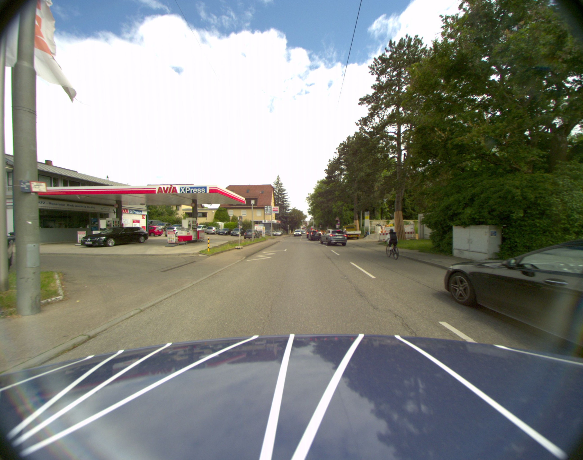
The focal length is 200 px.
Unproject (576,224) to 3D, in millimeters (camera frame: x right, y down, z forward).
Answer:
(8874, -236, 6410)

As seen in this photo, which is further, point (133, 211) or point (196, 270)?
point (133, 211)

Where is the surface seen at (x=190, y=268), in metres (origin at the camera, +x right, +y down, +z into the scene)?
(-4.65, 1.63, 9.28)

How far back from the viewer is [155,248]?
577 inches

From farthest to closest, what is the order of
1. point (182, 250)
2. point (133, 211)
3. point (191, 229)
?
point (133, 211) > point (191, 229) > point (182, 250)

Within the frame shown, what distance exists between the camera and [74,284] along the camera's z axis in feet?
20.8

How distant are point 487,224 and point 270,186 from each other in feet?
166

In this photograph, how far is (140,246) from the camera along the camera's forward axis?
54.2ft

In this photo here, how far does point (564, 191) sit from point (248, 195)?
51.1 metres

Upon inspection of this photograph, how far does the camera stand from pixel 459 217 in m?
10.1

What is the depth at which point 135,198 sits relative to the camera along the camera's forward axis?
17.2m

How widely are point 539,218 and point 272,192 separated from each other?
50.0 m

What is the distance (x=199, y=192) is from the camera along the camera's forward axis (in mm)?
14823

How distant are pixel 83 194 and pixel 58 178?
5.15 meters

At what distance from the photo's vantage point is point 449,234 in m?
11.1

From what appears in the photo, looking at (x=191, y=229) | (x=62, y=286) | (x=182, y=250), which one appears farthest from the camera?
(x=191, y=229)

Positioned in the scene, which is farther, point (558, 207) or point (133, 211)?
point (133, 211)

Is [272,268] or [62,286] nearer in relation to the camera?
[62,286]

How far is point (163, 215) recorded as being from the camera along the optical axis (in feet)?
144

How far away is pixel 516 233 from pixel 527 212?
35.0 inches

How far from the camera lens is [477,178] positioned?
10947 millimetres

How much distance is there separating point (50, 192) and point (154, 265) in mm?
14039

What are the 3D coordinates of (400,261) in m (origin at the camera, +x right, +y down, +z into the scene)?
(5.39, 1.48, 10.25)
